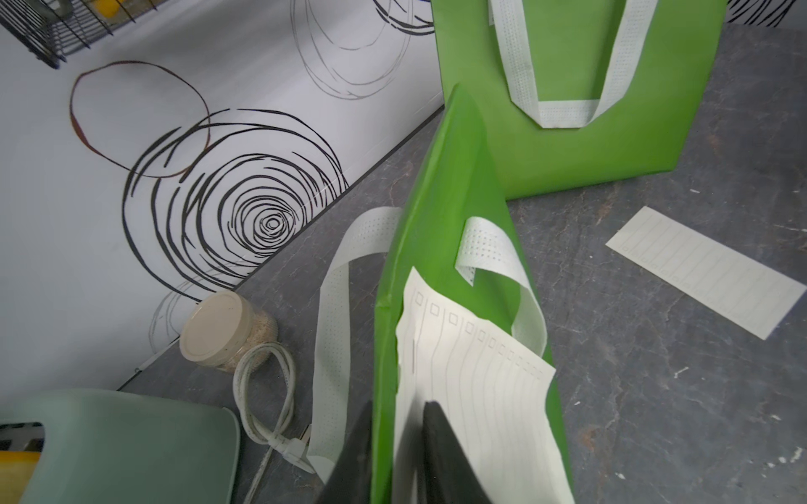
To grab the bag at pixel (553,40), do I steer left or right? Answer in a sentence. In this image, the bag at pixel (553,40) sits on the gripper's right.
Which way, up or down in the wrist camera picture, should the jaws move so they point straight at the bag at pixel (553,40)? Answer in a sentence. As shown by the wrist cam, the gripper reaches the bag at pixel (553,40) in aim by moving up.
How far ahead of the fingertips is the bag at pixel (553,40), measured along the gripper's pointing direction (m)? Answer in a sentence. Depth-wise, along the approach, the bag at pixel (553,40) lies in front of the fingers by 0.258 metres.
